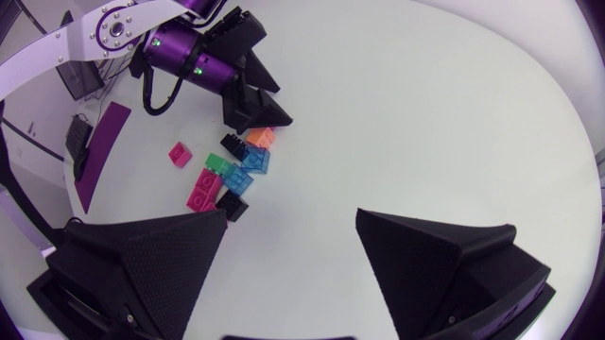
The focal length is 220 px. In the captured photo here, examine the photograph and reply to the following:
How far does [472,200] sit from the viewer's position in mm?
209

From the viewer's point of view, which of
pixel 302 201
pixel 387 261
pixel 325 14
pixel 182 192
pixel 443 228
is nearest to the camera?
pixel 443 228

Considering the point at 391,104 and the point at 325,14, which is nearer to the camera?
the point at 391,104

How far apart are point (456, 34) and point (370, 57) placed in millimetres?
247

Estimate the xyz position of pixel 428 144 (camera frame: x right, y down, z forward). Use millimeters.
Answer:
(183, -19, 254)

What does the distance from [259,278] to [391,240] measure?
22.0 cm

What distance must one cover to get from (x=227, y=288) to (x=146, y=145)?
1.133ft

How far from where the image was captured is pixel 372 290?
0.675 ft

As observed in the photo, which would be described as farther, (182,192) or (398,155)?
(182,192)

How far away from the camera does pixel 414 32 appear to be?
0.34 meters

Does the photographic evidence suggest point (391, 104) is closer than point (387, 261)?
No

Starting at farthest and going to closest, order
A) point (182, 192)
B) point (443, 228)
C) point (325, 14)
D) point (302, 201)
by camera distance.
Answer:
point (325, 14), point (182, 192), point (302, 201), point (443, 228)

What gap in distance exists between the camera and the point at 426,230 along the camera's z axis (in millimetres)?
58

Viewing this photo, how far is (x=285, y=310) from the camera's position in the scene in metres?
0.22

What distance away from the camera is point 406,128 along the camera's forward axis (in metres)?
0.27

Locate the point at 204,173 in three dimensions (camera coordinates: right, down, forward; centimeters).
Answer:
(-13.1, 2.1, 29.6)

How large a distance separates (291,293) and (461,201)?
24.6 cm

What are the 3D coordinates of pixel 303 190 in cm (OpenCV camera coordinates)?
(1.2, 4.0, 27.4)

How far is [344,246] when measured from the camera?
0.23m

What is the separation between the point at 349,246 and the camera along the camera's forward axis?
0.23 meters

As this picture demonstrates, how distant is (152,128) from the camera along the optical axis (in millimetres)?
410

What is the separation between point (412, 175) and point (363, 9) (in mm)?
402

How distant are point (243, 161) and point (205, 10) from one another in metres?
0.20
